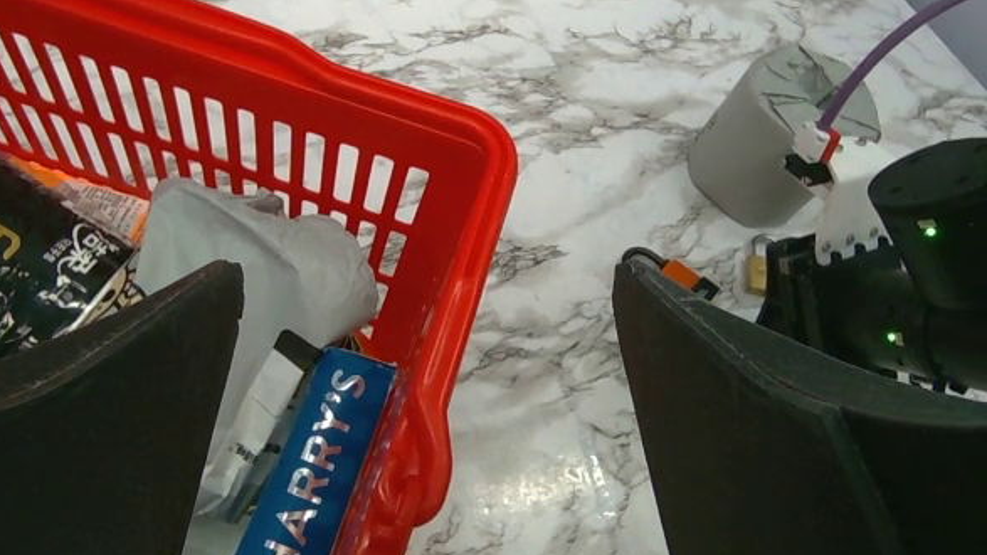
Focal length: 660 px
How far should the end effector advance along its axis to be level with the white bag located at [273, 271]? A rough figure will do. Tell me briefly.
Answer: 6 centimeters ahead.
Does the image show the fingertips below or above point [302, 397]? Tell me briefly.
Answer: The fingertips appear above point [302, 397] in the image.
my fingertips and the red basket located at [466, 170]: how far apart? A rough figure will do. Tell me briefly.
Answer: Distance is 13 centimeters.
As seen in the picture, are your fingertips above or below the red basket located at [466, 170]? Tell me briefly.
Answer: In the picture, the fingertips are below the red basket located at [466, 170].
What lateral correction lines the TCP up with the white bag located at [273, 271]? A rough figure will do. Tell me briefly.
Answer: 6 centimeters to the left, approximately.
